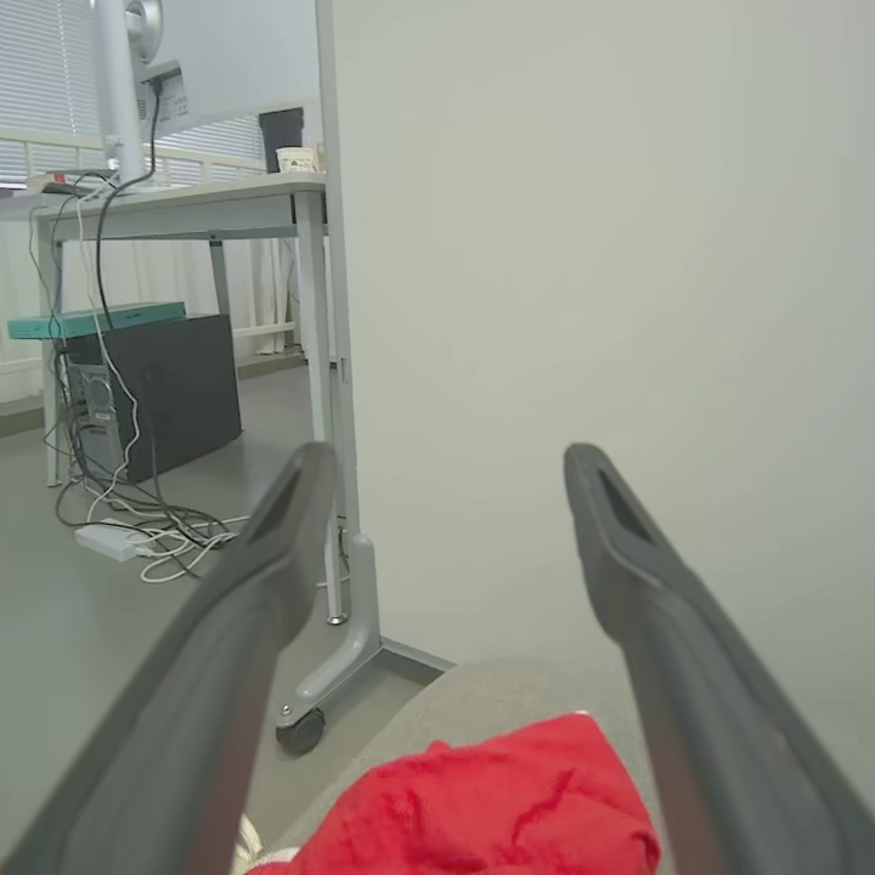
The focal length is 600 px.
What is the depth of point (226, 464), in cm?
193.8
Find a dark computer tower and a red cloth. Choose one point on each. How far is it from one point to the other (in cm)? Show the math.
Dark computer tower: pixel (174, 360), depth ≈ 187.1 cm
Red cloth: pixel (520, 803), depth ≈ 24.4 cm
Difference in the image plane ≈ 101.7 cm
Depth difference = 187.1 − 24.4 = 162.7 cm
Total distance = √(difference in the image plane² + depth difference²) = √(101.7² + 162.7²) = 191.9 cm
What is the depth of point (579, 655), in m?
0.761
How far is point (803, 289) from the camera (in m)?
0.546
